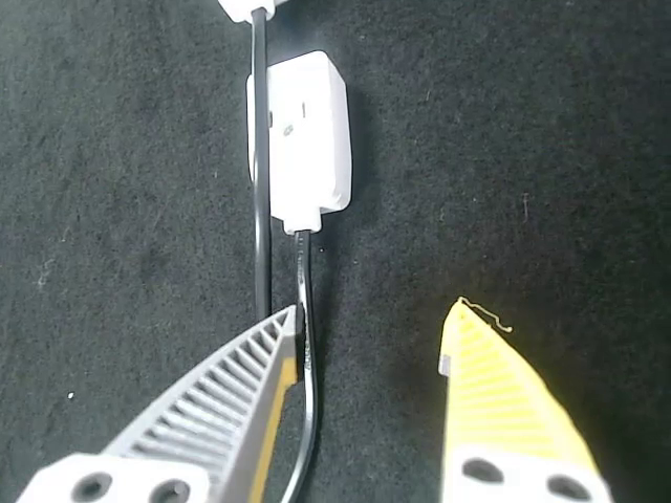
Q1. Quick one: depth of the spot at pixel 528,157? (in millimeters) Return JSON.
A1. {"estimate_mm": 142}

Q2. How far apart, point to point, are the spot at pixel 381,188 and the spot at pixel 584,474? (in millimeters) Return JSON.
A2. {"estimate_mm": 102}

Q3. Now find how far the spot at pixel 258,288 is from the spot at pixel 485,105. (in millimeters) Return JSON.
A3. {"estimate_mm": 92}

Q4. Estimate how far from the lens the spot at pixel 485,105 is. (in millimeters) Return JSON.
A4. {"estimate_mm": 149}

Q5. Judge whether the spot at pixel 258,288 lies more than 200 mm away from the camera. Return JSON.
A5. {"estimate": false}

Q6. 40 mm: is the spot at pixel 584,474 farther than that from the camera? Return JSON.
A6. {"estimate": true}

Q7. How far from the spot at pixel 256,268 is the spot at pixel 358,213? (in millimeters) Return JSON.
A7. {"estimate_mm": 38}

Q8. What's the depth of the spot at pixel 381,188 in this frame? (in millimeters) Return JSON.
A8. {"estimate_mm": 156}

